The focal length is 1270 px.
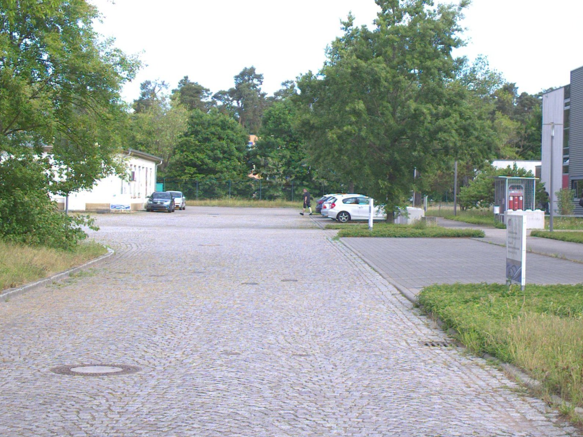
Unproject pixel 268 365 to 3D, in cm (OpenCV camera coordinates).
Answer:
(-21, 137, 1185)

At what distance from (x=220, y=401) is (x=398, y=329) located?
6.04 metres

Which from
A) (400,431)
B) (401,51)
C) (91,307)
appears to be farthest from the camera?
(401,51)

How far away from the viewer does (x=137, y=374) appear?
1103 cm

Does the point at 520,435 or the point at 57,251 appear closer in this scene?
the point at 520,435

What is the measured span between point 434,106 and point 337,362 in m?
41.0

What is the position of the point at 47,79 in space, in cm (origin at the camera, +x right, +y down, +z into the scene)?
(-494, -279, 2564)

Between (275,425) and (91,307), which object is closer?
(275,425)

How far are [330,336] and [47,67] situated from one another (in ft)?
42.6

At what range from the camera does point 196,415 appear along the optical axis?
9.02 meters

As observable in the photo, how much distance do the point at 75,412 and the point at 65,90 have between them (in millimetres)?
20181

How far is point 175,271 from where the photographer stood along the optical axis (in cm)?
2515

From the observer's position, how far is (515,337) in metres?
12.6

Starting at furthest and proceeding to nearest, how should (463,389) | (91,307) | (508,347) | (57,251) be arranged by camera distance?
1. (57,251)
2. (91,307)
3. (508,347)
4. (463,389)

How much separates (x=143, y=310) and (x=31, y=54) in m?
10.8

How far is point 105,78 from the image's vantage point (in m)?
27.1

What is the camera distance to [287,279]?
23.4m

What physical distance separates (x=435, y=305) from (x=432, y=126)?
3554 centimetres

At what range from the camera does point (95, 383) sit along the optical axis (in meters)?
10.7

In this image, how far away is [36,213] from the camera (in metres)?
27.1

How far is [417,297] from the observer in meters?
20.3

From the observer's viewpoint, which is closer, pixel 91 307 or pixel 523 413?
pixel 523 413

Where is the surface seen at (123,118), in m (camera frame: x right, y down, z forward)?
(-3.66, -2.17, 27.59)
